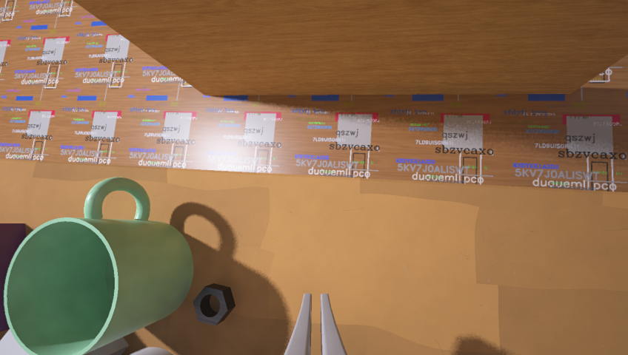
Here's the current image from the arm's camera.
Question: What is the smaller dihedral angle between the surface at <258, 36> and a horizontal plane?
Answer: 90 deg

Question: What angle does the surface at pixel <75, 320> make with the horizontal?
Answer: 89 deg

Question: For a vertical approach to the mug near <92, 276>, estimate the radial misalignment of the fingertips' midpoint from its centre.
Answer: 16.0 cm

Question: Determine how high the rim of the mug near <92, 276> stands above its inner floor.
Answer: 7.2 cm

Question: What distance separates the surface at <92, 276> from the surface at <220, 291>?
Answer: 11.3 cm

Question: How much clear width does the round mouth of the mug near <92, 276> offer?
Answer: 8.1 cm

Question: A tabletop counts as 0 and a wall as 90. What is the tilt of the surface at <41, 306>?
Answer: 89 deg

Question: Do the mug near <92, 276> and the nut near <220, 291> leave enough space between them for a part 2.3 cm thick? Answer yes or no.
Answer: no

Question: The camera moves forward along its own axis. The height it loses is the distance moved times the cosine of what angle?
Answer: 15 deg

